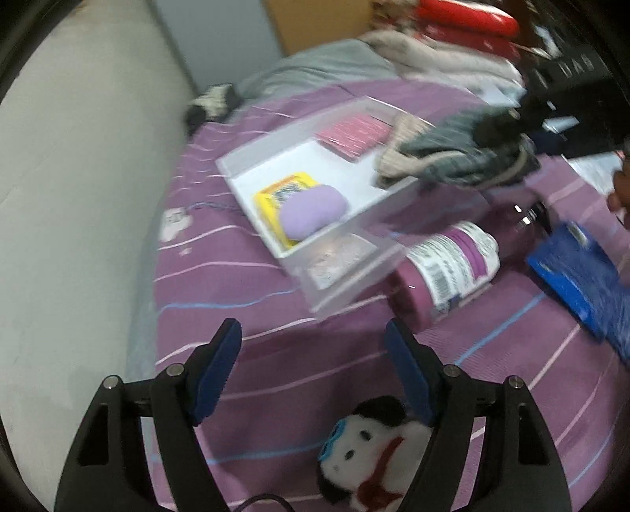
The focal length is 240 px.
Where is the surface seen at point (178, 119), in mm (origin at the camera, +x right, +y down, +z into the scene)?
(-407, -420, 562)

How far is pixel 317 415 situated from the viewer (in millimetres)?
123

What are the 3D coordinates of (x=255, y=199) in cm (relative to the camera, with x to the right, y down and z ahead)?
(-6.1, -6.4, 24.9)

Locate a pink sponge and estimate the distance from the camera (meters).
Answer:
(352, 134), 0.298 meters

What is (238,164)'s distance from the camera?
29.3 centimetres

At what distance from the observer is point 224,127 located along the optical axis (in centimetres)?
43.0

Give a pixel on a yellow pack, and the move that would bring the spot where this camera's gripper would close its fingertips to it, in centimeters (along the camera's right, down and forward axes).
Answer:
[276,193], offset (-3.8, -10.3, 11.5)

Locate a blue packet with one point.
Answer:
(583, 280)

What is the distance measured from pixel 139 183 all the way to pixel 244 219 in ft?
1.023

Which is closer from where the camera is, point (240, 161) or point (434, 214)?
point (434, 214)

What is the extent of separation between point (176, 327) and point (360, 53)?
93.4 cm

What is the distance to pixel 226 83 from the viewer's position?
0.799m

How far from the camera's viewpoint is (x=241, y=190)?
0.286 m

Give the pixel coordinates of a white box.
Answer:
(236,179)

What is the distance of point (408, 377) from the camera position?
78 mm

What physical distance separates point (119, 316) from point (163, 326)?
21.0 centimetres

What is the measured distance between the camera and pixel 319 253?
0.657 feet

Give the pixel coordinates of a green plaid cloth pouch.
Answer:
(453, 158)

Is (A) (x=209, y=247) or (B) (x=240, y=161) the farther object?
(B) (x=240, y=161)

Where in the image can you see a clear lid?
[343, 268]

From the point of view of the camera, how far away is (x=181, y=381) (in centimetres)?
6.3

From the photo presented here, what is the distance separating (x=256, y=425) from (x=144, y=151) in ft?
1.745

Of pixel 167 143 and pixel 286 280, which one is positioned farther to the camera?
pixel 167 143
